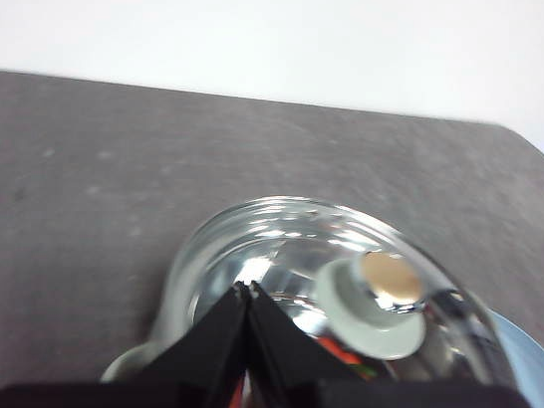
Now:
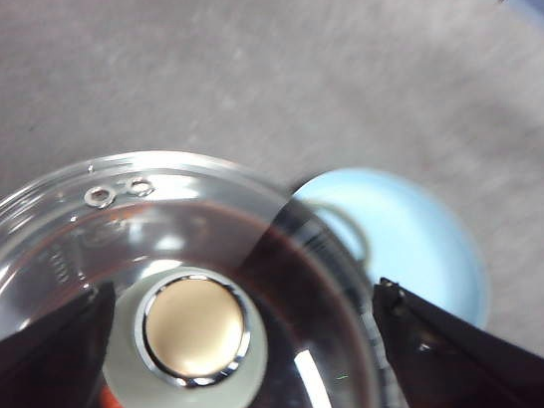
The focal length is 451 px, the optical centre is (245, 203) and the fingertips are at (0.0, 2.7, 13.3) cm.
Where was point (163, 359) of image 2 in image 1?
[373, 287]
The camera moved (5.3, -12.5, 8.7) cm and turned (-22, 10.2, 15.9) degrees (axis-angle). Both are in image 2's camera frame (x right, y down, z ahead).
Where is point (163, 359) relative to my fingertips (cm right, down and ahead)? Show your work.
Same point in image 1: (373, 287)
Lens distortion: small
Without the rotation = (373, 287) rotated by (22, -10.2, -15.9) degrees = (285, 87)
Shift in y = 87 - 359 = -272 px
Pixels from centre = 87 - 203 = -116 px
Depth = (focal length · move down - pixels from centre · move ahead) / shift = (451 · (-12.5) - (-116) · 8.7) / (-272) = (-5637.5 - (-1009.2)) / (-272) = -4628.3 / (-272) = 17.0 cm
Right of the camera = (x - centre x) · depth / focal length = (163 - 245) · 17.0 / 451 = -3.1 cm
Down from the camera = (y - centre y) · depth / focal length = (359 - 203) · 17.0 / 451 = 5.9 cm
From the fingertips = (right, down, depth) - fingertips = (-3.1, 5.9, 17.0) - (0.0, 2.7, 13.3) = (-3.1, 3.2, 3.7) cm
Between the fingers? no
